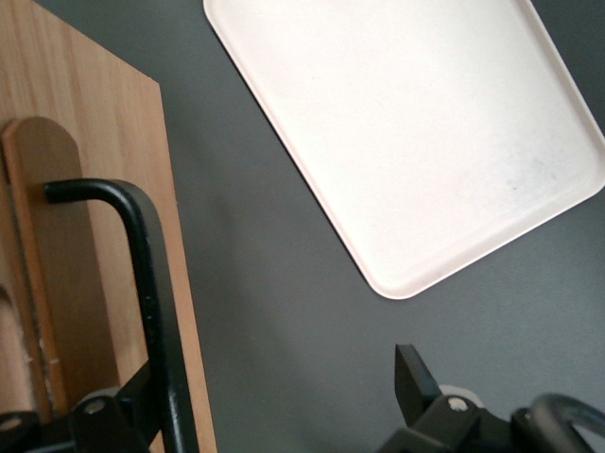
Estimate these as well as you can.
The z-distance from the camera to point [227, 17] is 364 millimetres.
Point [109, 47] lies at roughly 375 millimetres from the camera.
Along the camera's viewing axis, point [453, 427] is 87 millimetres out.
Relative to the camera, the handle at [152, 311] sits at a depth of 117 millimetres.
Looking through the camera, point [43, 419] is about 110 millimetres away.
